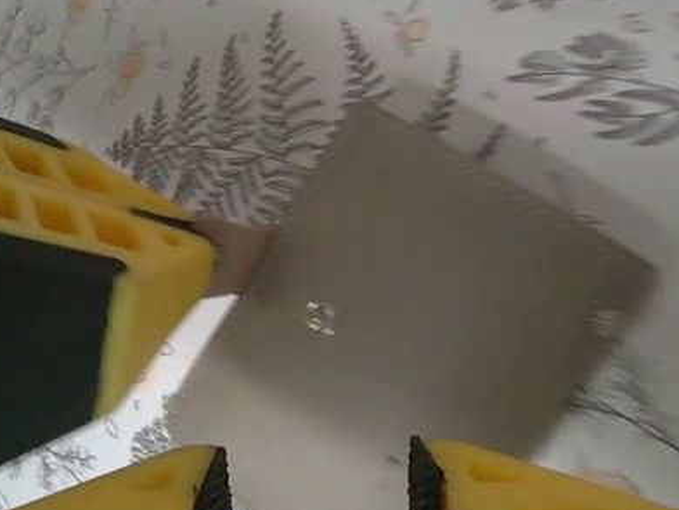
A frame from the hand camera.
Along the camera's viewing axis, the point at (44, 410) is 119 millimeters out.
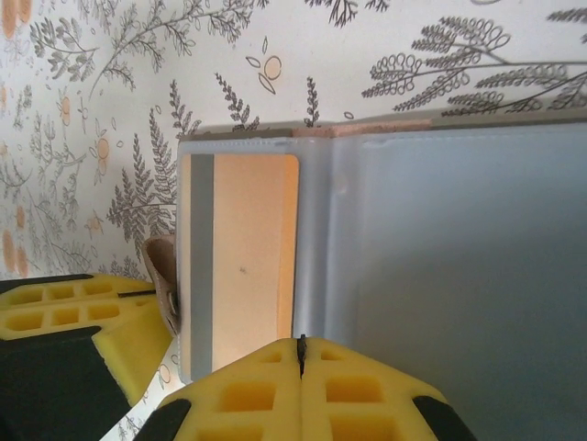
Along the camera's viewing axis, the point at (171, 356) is 164 millimeters out.
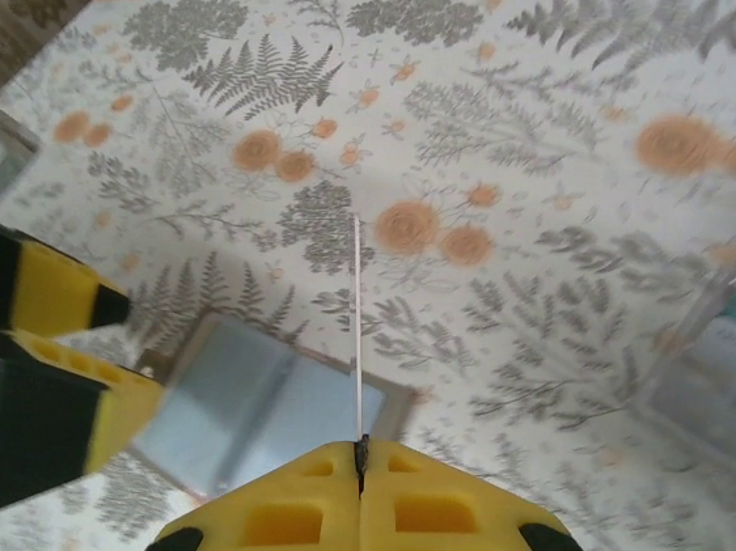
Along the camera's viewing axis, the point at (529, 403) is 270 millimeters out.
